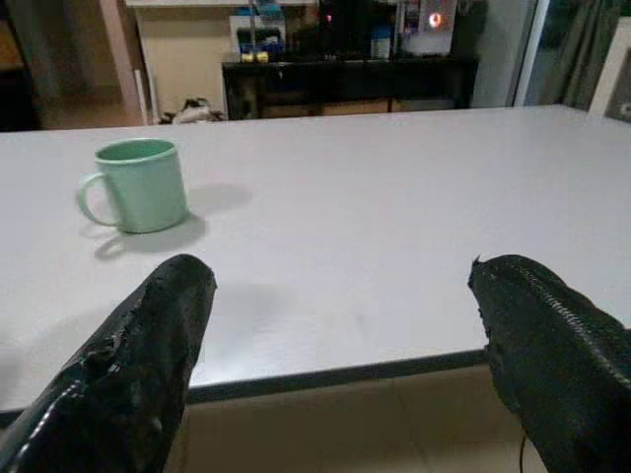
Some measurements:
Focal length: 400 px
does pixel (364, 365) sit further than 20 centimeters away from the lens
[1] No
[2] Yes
[2] Yes
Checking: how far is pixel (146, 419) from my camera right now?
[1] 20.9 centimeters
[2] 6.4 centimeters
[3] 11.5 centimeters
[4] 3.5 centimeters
[2] 6.4 centimeters
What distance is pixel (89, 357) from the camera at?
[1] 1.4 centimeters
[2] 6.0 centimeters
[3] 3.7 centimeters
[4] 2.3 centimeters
[2] 6.0 centimeters
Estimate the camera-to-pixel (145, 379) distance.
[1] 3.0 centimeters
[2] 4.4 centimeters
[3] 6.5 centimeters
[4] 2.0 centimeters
[3] 6.5 centimeters
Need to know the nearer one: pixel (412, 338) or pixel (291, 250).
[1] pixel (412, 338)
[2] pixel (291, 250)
[1] pixel (412, 338)
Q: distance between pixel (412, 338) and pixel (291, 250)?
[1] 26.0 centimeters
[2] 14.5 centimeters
[2] 14.5 centimeters
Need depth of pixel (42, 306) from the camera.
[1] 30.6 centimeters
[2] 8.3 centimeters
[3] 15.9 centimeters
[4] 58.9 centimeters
[1] 30.6 centimeters
